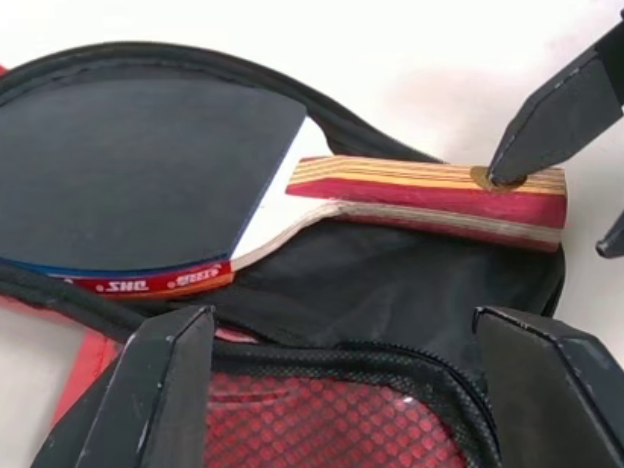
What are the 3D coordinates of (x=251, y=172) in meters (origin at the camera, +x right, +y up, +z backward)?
(-0.024, 0.023, -0.234)

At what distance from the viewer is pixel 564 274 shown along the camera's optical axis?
0.719 ft

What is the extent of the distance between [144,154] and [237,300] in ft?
0.259

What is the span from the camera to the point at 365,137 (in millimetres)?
273

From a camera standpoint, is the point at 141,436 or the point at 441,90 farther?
the point at 441,90

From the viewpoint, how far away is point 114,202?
215 mm

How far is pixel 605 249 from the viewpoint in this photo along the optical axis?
15.5cm

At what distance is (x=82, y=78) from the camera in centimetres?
28.5

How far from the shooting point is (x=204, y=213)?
21.3 cm

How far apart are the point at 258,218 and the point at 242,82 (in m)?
0.103

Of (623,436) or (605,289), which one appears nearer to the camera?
(623,436)

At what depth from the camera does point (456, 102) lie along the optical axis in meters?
0.307

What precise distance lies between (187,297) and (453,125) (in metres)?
0.162

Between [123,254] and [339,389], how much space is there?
0.271ft

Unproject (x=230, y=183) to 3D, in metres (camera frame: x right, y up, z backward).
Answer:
(-0.031, 0.019, -0.228)

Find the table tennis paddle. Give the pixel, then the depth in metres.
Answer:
[100,167], 0.230 metres

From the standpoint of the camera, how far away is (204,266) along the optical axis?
0.645 feet

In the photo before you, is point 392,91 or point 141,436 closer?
point 141,436
